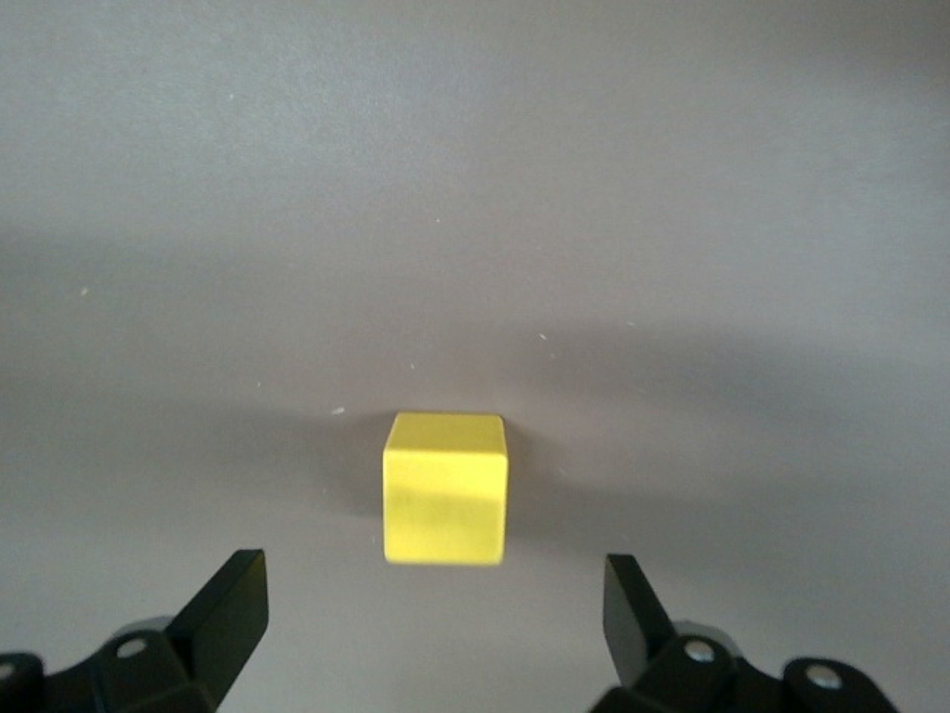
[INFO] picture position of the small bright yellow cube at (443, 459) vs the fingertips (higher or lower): Higher.
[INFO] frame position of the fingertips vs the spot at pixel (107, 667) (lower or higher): Higher.
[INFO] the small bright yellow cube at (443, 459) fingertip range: 6.5 cm.
